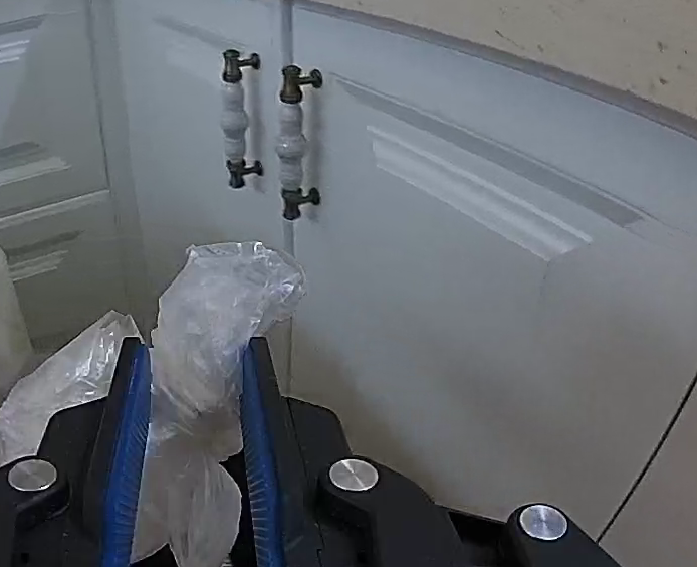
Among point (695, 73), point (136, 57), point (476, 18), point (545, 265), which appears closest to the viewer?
point (695, 73)

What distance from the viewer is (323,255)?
1.595 ft

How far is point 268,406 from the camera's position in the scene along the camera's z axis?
0.097m

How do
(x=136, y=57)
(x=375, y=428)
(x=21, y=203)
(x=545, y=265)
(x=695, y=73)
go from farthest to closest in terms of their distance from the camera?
(x=21, y=203) > (x=136, y=57) > (x=375, y=428) > (x=545, y=265) > (x=695, y=73)

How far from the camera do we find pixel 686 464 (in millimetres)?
273

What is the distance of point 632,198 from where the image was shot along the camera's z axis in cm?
26.1

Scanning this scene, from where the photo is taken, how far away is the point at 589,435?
324mm

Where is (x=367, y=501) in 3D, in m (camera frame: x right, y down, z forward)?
(0.003, 0.028, 0.078)

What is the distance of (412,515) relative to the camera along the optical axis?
76mm

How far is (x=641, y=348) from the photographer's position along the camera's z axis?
0.926 ft

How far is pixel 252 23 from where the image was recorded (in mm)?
448

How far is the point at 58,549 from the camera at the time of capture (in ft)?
0.213

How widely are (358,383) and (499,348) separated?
0.562ft

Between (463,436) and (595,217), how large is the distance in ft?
0.629

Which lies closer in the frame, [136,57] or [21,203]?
[136,57]

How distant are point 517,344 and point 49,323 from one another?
74.4 cm

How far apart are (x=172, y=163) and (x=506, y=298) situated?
468 mm

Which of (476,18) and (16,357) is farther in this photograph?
(16,357)

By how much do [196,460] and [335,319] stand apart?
384mm

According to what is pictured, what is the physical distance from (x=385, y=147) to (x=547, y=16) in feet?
0.567

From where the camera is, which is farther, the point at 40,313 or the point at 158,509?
the point at 40,313

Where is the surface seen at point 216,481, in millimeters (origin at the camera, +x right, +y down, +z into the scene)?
(-26, 41, 122)

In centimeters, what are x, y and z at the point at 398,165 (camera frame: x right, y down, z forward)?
(3.2, -7.3, 38.4)
